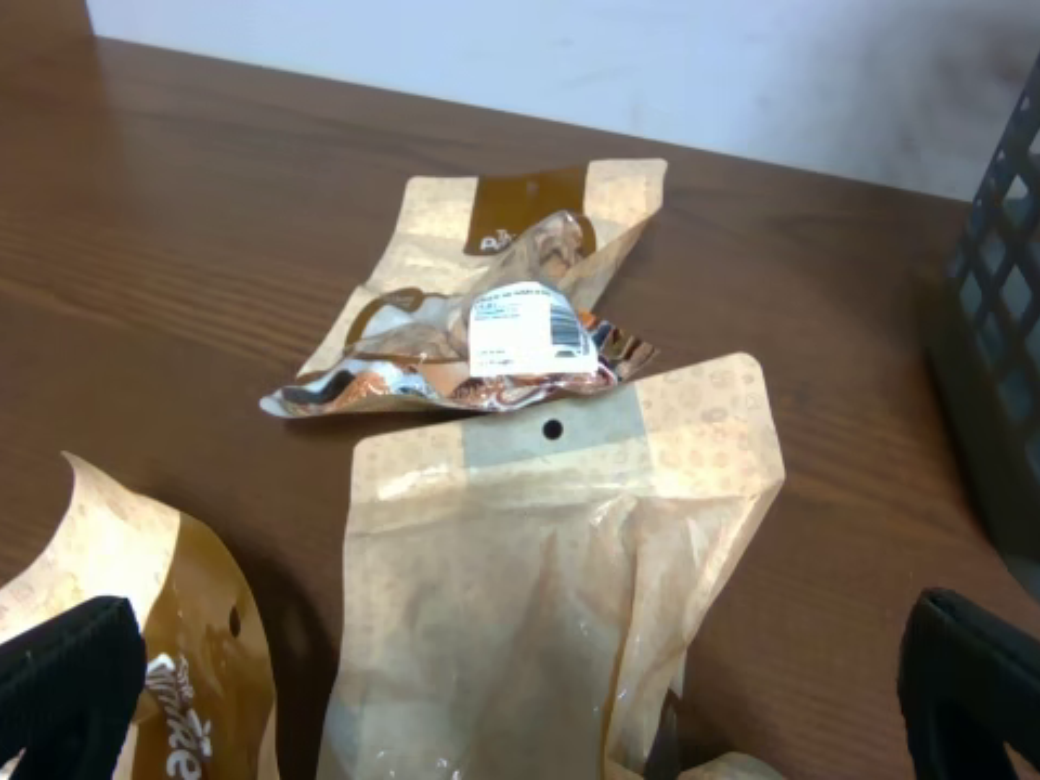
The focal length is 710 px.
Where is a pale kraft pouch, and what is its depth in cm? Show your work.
Location: (544, 549)
Opposite edges: (345, 567), (733, 567)
Size in pixels = 733 - 345 = 388 px
Real size ≈ 12.4 cm
Depth = focal length * real size / size in pixels = 710 * 12.4 / 388 = 22.7 cm
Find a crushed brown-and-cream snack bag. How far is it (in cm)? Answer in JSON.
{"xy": [466, 332], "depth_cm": 28.7}
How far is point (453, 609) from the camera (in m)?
0.21
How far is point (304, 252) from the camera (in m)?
0.40
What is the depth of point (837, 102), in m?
0.50
